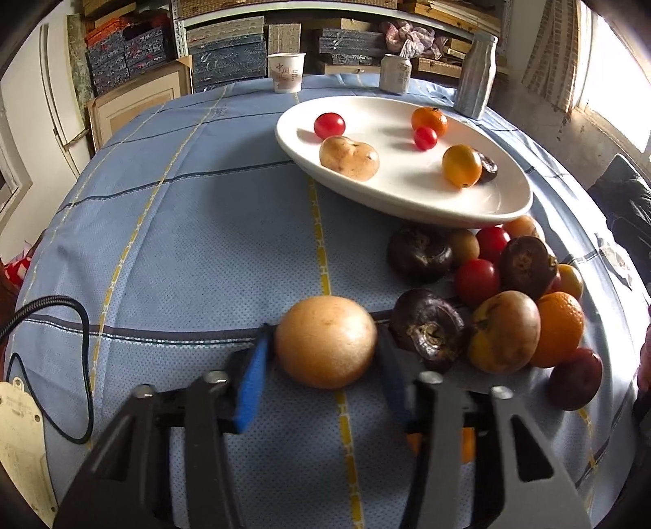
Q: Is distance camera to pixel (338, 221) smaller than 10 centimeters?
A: no
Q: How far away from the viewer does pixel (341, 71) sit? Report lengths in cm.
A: Pixel (341, 71) sits about 100.6 centimeters away.
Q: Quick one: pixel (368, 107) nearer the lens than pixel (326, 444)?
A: no
